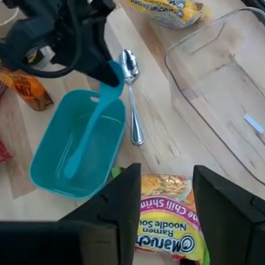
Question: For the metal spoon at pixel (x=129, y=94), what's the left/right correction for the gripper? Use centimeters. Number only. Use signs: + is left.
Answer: 4.0

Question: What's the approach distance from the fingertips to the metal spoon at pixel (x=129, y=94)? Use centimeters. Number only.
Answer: 32.6

